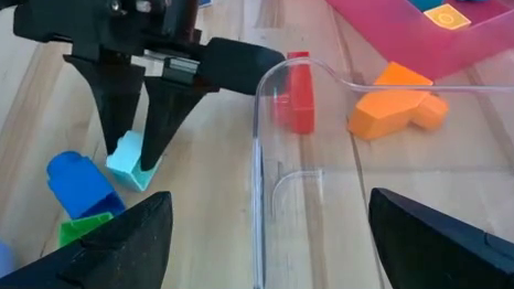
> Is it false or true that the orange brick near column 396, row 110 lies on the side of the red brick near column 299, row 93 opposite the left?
true
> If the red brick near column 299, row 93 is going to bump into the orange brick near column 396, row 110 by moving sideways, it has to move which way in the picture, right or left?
right
